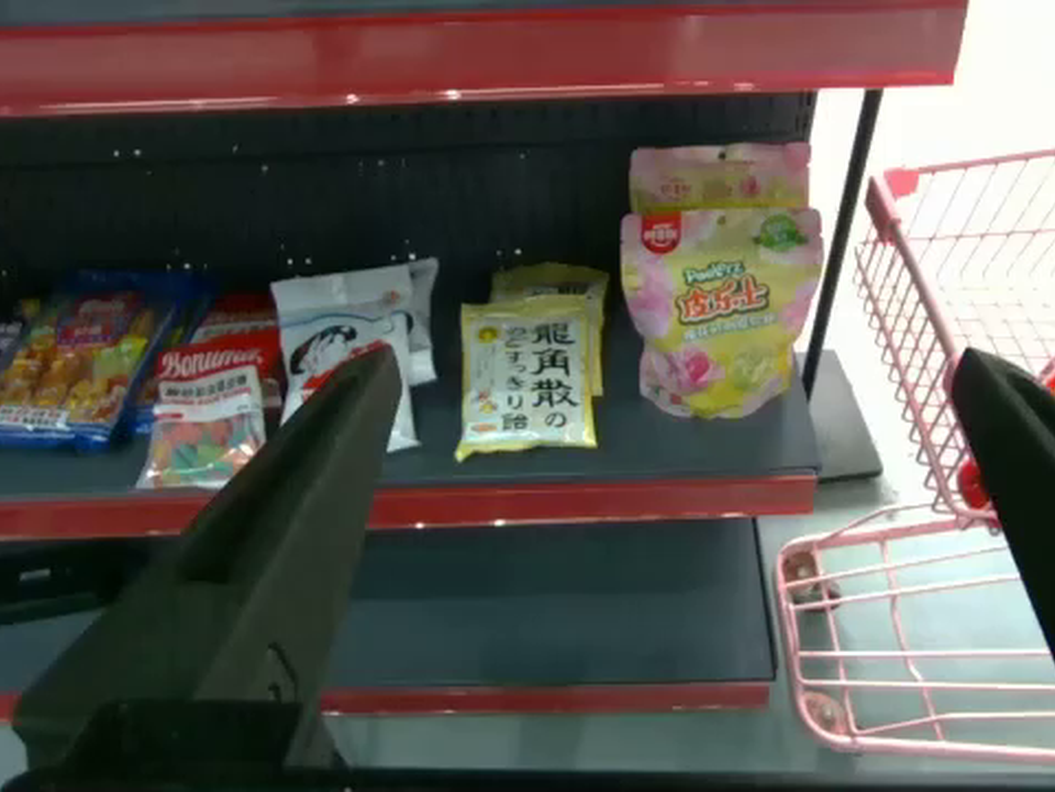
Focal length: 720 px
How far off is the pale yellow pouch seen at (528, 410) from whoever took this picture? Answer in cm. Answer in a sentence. The camera is separated from the pale yellow pouch seen at (528, 410) by 68.1 centimetres.
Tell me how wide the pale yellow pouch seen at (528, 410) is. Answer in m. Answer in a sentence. To grasp the pale yellow pouch seen at (528, 410), the gripper must open about 0.119 metres.
